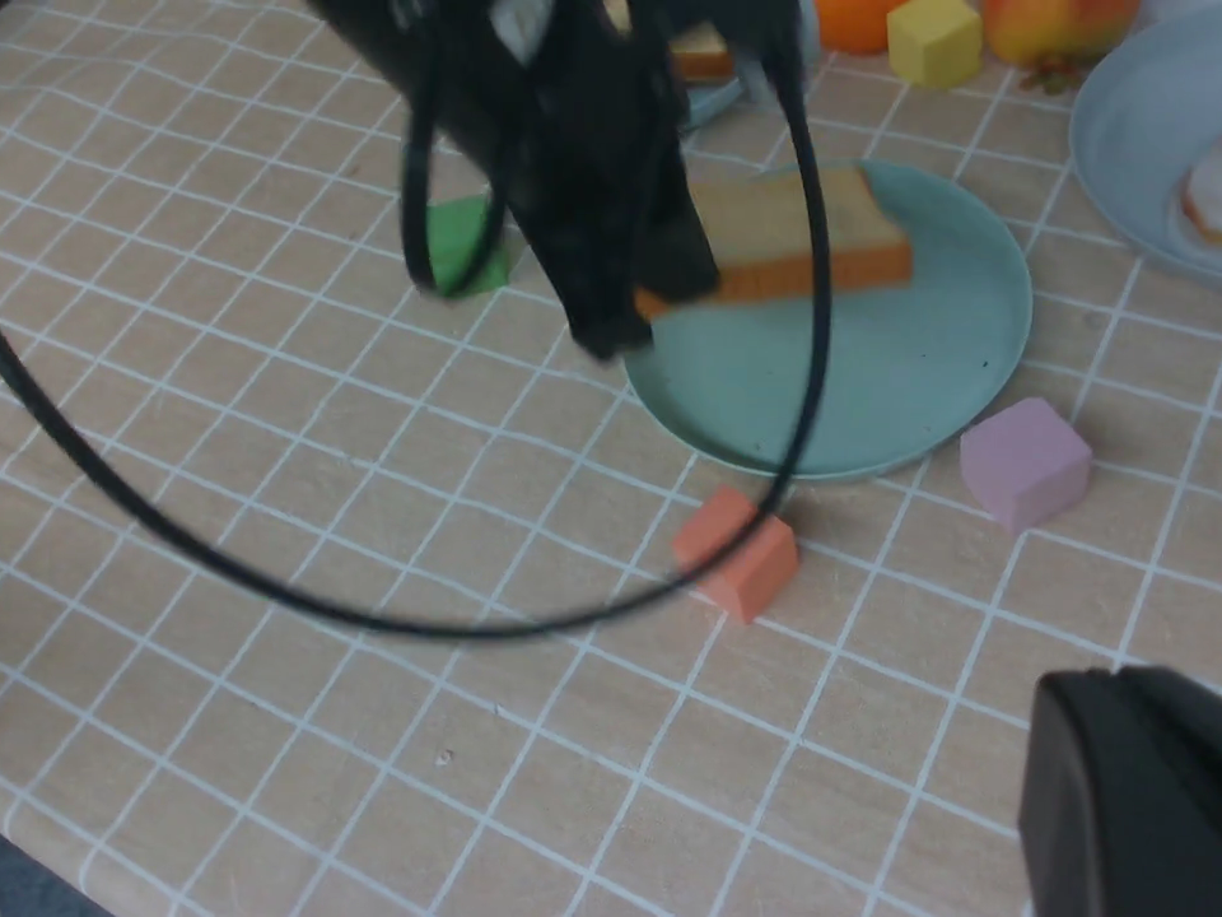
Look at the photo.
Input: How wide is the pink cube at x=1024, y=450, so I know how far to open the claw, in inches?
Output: About 1.9 inches
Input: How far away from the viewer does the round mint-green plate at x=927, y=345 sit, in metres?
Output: About 0.535 metres
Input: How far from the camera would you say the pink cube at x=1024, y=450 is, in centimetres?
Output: About 45.8 centimetres
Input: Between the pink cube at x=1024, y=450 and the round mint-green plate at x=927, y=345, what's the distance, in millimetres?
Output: About 95 millimetres
